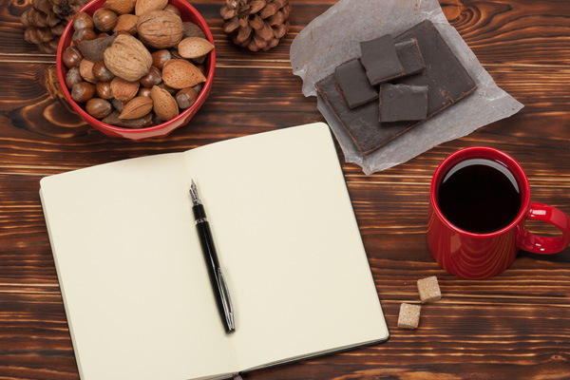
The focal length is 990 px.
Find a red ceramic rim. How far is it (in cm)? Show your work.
Position in the image: (488, 156)
Edge pixels: (433, 176), (529, 192)
Apparent span = sqrt((529 - 433)^2 + (192 - 176)^2) = 97 px
Physical span: about 7.9 cm
Distance from the camera = focal length * physical span / apparent span = 990 * 7.9 / 97 = 80.6 cm
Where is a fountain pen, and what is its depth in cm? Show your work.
Position in the image: (213, 261)
Edge pixels: (192, 180), (230, 332)
Apparent span = sqrt((230 - 192)^2 + (332 - 180)^2) = 157 px
Physical span: about 13.6 cm
Distance from the camera = focal length * physical span / apparent span = 990 * 13.6 / 157 = 85.8 cm
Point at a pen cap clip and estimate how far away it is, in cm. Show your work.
Position in the image: (226, 300)
Edge pixels: (218, 268), (232, 331)
Apparent span = sqrt((232 - 218)^2 + (331 - 268)^2) = 65 px
Physical span: about 5.5 cm
Distance from the camera = focal length * physical span / apparent span = 990 * 5.5 / 65 = 83.8 cm
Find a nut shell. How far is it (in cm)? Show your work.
Position in the image: (127, 58)
Edge pixels: (111, 45), (147, 73)
Apparent span = sqrt((147 - 111)^2 + (73 - 45)^2) = 46 px
Physical span: about 3.9 cm
Distance from the camera = focal length * physical span / apparent span = 990 * 3.9 / 46 = 83.9 cm
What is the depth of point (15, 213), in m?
0.91
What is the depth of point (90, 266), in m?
0.87
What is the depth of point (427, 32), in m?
0.92
